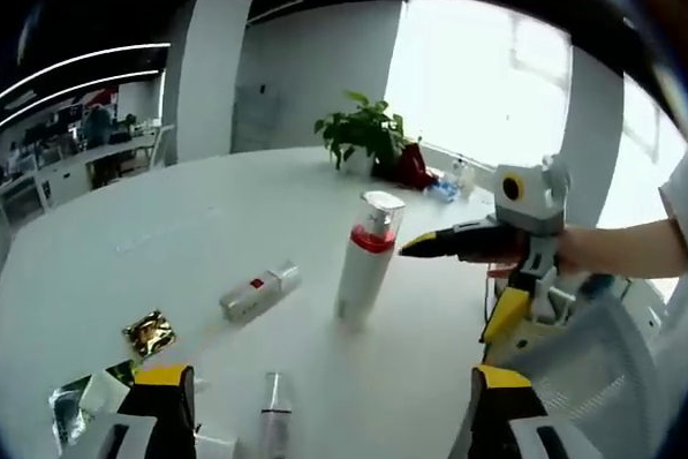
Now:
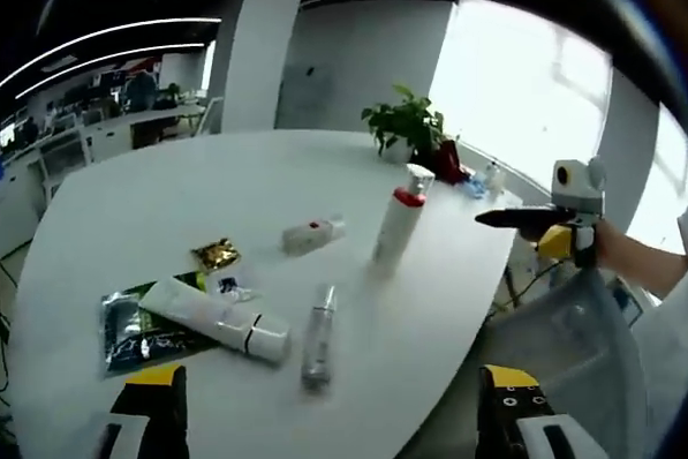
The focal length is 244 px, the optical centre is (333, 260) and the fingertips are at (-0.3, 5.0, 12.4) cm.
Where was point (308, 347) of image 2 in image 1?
out of view
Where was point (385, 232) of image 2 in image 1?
[347, 284]
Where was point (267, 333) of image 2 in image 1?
[213, 441]
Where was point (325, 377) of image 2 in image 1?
out of view
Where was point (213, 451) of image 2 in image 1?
out of view
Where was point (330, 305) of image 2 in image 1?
[280, 405]
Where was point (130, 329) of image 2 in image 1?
[78, 433]
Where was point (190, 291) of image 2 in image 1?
[122, 391]
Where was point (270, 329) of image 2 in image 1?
[215, 436]
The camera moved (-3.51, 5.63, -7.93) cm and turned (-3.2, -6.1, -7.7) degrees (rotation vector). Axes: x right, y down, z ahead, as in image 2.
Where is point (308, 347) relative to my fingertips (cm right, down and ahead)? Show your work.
In image 1: out of view, so can't triangulate
Depth ≈ 22.8 cm
Right of the camera ≈ -2.4 cm
Down from the camera ≈ 8.6 cm
Offset = (right, down, depth) − fingertips = (-2.4, 8.6, 22.8) − (-0.3, 5.0, 12.4) = (-2.1, 3.6, 10.4) cm
Would the fingertips close on that exact spot? no
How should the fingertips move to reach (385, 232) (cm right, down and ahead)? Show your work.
In image 1: (347, 284)
Lens distortion: small
Corrected for the turn = (347, 284) rotated by (3.2, 6.1, 7.7) degrees = (371, 274)
Shift in y = 274 − 232 = 42 px
Pixels from centre = 274 − 260 = 14 px
Depth = (focal length × move down − pixels from centre × move ahead) / shift = (244 × 5.63 − 14 × (-7.93)) / 42 = (1373.72 − (-111.02)) / 42 = 1484.74 / 42 = 35.4 cm
Right of the camera ≈ 7.7 cm
Down from the camera ≈ -4.1 cm
Offset = (right, down, depth) − fingertips = (7.7, -4.1, 35.4) − (-0.3, 5.0, 12.4) = (8.0, -9.1, 23.0) cm
Would the fingertips close on that exact spot? no
